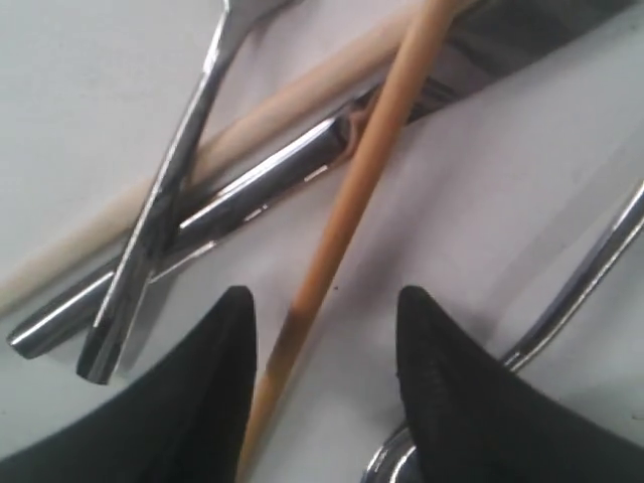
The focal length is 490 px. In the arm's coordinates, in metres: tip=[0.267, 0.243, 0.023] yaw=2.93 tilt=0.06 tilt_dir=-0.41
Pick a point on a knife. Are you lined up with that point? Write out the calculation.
Knife: pixel (242, 202)
Going straight down, the gripper lands at: (323, 307)
Gap right in the picture ≈ -0.022 m
Gap up in the picture ≈ 0.032 m
Picture right, in the arm's axes = (cos(yaw), sin(yaw)) = (cos(2.93), sin(2.93)) = (-0.978, 0.210)
Picture up, in the arm's axes = (-sin(yaw), cos(yaw)) = (-0.210, -0.978)
Move = gap right × picture right + gap up × picture up = -0.022 × (-0.978, 0.210) + 0.032 × (-0.210, -0.978) = (0.015, -0.036) m
New position = tip + move = (0.267, 0.243) + (0.015, -0.036) = (0.282, 0.207) m
Length of the move = √(0.015² + (-0.036)²) = 0.039 m
Lined up (within 0.02 m)? 0.039 ≥ 0.02, so no
